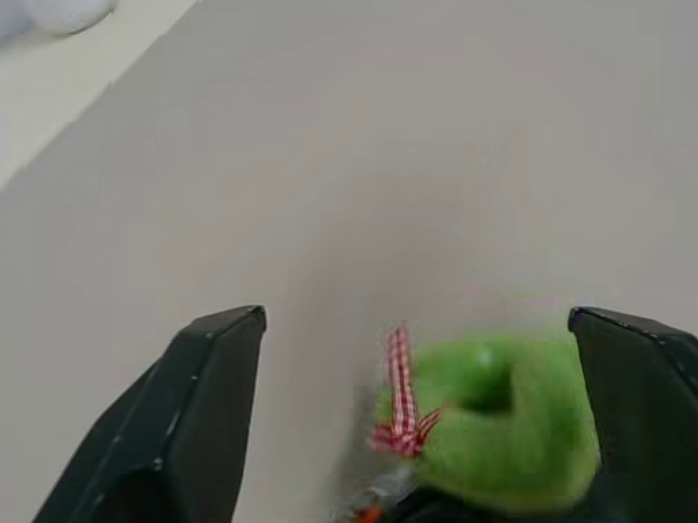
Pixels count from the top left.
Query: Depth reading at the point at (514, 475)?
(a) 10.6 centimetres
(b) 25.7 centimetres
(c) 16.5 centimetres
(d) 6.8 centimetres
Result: (a)
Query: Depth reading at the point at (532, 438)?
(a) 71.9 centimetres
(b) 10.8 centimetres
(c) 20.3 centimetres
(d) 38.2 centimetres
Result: (b)
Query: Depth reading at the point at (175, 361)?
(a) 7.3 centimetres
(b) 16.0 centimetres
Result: (a)
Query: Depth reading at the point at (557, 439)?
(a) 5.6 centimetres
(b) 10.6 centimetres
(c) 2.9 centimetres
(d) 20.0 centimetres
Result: (b)
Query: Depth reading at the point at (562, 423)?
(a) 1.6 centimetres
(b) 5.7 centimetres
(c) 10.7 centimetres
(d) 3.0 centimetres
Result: (c)
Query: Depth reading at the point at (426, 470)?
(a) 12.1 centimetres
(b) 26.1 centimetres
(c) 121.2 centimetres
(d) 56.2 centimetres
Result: (a)
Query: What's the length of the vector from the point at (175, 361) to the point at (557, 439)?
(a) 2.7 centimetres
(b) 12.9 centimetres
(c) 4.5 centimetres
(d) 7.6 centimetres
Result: (d)
